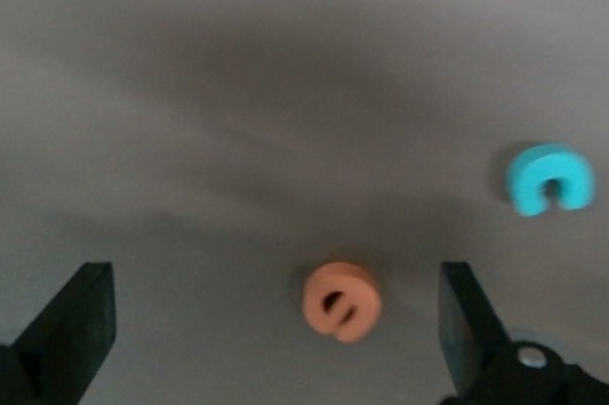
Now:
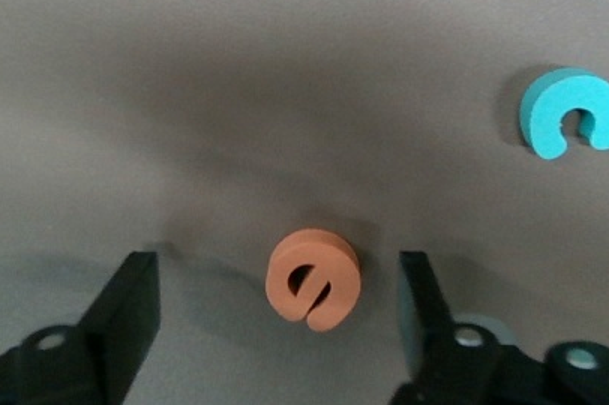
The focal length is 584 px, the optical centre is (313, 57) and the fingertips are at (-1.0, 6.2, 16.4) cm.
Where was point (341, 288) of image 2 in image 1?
[363, 311]
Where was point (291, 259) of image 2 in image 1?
[326, 285]
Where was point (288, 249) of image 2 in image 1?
[324, 278]
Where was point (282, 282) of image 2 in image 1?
[316, 302]
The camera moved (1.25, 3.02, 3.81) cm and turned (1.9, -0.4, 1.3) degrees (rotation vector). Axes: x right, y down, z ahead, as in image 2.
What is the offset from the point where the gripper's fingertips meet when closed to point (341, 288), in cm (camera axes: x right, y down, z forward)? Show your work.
Same point in image 1: (363, 311)
Lens distortion: small
Corrected for the turn = (363, 311) rotated by (-1.9, 0.4, -1.3) degrees = (374, 333)
Shift in y = 333 − 288 = 45 px
Pixels from centre = 333 − 57 = 276 px
Depth = (focal length × move down − pixels from centre × move ahead) / shift = (584 × 3.02 − 276 × 3.81) / 45 = (1763.68 − 1051.56) / 45 = 712.12 / 45 = 15.8 cm
Right of the camera = (x − centre x) × depth / focal length = (341 − 313) × 15.8 / 584 = 0.8 cm
Down from the camera = (y − centre y) × depth / focal length = (288 − 57) × 15.8 / 584 = 6.2 cm
Offset = (right, down, depth) − fingertips = (0.8, 6.2, 15.8) − (-1.0, 6.2, 16.4) = (1.8, 0.0, -0.6) cm
Is that point where the fingertips would close? yes
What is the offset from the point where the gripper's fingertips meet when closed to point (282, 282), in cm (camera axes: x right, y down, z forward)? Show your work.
Same point in image 1: (316, 302)
Lens distortion: small
Corrected for the turn = (316, 302) rotated by (-1.9, 0.4, -1.3) degrees = (326, 325)
Shift in x = 326 − 282 = 44 px
Pixels from centre = 326 − 313 = 13 px
Depth = (focal length × move right − pixels from centre × move ahead) / shift = (584 × 1.25 − 13 × 3.81) / 44 = (730 − 49.53) / 44 = 680.47 / 44 = 15.5 cm
Right of the camera = (x − centre x) × depth / focal length = (282 − 313) × 15.5 / 584 = -0.8 cm
Down from the camera = (y − centre y) × depth / focal length = (282 − 57) × 15.5 / 584 = 6.0 cm
Offset = (right, down, depth) − fingertips = (-0.8, 6.0, 15.5) − (-1.0, 6.2, 16.4) = (0.2, -0.2, -0.9) cm
Is that point where the fingertips would close? yes
